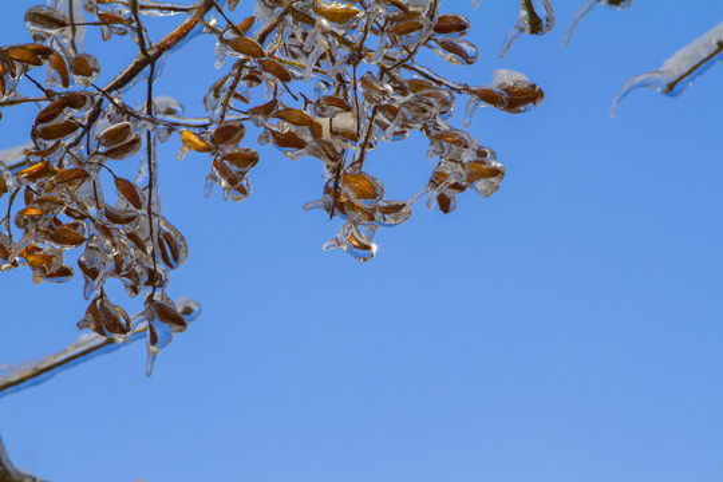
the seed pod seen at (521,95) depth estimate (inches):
15.0
